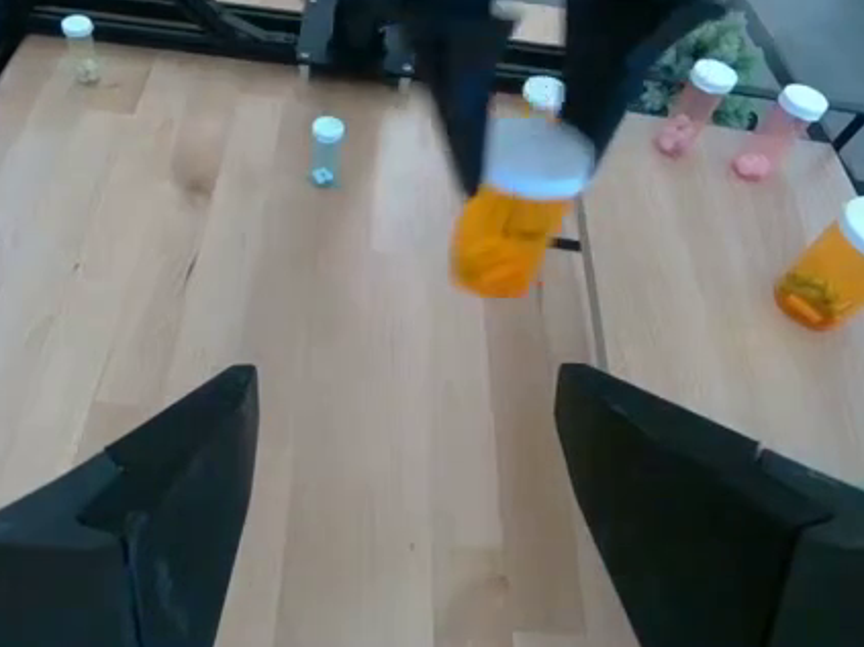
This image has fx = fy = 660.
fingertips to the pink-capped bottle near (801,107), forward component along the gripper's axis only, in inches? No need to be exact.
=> about 13 in
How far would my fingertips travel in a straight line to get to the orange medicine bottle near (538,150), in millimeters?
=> about 166 mm
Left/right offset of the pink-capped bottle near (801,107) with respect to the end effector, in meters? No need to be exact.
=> 0.28 m to the right
